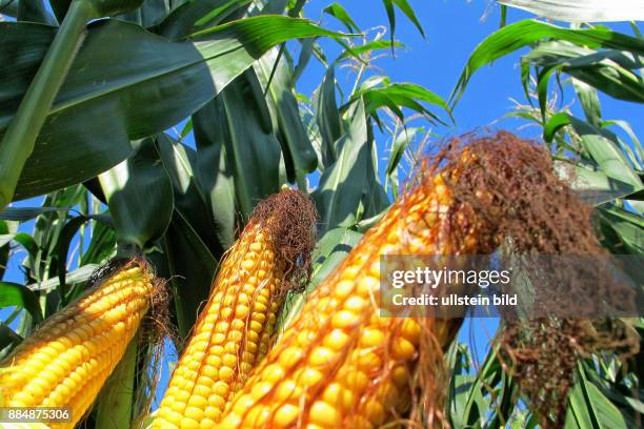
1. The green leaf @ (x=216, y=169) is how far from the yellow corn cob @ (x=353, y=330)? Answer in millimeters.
655 mm
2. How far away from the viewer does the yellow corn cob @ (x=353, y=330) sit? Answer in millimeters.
I'd estimate 493 mm.
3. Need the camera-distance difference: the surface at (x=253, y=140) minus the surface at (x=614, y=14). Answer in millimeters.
The surface at (x=253, y=140) sits 200 mm further back.
